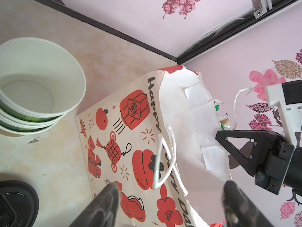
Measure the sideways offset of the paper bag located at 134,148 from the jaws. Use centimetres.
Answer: 4.8 left
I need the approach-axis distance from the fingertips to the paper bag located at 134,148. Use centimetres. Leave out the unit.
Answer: 11.2
